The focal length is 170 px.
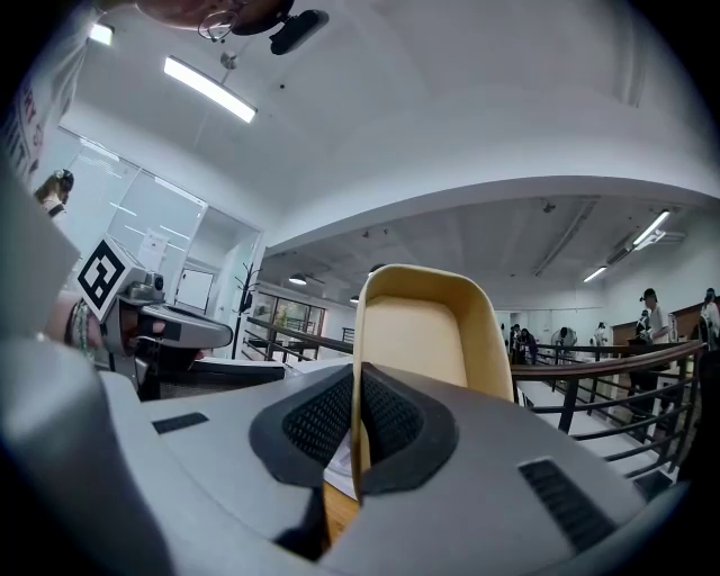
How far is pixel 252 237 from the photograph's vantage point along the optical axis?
253.4cm

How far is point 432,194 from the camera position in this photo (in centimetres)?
114.1

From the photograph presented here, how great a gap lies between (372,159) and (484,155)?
49.02 inches

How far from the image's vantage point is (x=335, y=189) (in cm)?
197.0

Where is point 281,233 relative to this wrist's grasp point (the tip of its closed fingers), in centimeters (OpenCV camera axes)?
(-122.2, -87.1, 234.7)

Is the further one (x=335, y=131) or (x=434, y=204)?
(x=335, y=131)

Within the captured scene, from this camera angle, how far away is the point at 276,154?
224.1 cm

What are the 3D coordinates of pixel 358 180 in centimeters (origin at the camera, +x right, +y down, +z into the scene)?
(-2.8, -119.4, 174.9)

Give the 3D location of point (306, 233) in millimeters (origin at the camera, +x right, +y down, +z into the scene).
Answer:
(-668, -648, 1999)

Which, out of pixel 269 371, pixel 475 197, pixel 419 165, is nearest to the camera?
pixel 269 371

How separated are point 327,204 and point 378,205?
32.15 inches

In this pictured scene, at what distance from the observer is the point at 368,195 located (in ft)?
5.071

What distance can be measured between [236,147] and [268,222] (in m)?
1.432

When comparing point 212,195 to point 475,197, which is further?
point 212,195

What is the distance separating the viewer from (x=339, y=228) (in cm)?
182.3

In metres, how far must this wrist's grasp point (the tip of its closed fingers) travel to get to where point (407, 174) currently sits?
1.675

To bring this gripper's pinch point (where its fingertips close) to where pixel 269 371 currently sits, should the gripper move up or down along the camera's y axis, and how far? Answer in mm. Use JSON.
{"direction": "down", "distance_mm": 134}

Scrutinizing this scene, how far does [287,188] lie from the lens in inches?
115.01

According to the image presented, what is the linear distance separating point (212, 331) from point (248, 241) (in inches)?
123.32

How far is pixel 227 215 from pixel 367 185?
2.076 m

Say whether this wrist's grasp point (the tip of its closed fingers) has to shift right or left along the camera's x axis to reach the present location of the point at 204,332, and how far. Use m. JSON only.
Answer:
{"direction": "left", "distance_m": 0.162}

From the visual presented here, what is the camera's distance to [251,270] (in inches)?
88.00

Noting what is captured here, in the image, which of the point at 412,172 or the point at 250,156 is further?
the point at 250,156

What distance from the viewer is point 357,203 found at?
1.604 meters

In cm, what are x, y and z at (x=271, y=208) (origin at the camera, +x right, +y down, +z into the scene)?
(-157.8, -137.1, 267.0)

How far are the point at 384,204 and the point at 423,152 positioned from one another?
0.690 meters

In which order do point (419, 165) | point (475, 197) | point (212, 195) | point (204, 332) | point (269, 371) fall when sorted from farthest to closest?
point (212, 195) > point (419, 165) > point (475, 197) > point (269, 371) > point (204, 332)
